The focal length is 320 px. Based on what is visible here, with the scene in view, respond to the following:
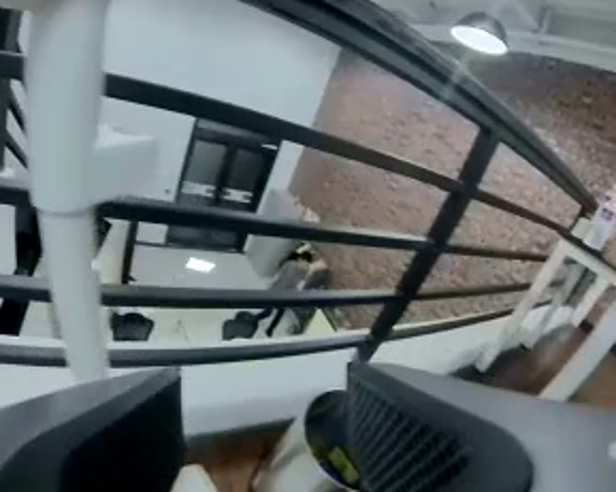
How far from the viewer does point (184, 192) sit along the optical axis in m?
6.281

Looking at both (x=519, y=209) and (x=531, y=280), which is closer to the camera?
(x=519, y=209)

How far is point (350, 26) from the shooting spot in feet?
1.436

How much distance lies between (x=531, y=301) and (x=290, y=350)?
119.5 centimetres

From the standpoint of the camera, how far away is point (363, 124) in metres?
5.487

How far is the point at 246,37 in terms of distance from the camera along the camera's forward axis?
16.210 ft

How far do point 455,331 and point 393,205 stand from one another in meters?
3.517

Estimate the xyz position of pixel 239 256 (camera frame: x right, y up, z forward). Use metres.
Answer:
(-1.566, -0.258, 7.322)

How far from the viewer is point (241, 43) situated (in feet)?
16.334

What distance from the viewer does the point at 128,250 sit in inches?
183.12

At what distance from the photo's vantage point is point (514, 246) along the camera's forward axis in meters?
3.479

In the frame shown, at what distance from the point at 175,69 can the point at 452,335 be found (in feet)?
18.004

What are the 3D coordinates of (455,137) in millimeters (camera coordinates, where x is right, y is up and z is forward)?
(2023, 1433, 4110)

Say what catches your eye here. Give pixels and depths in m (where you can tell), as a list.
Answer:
- trash can (308, 473): 0.558 m
- handle (65, 150)

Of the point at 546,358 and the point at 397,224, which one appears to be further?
the point at 397,224

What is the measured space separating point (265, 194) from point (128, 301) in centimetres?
686.5

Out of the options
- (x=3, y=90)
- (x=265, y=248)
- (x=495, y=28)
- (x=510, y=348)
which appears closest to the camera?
(x=3, y=90)

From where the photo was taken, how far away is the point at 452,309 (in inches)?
157.26
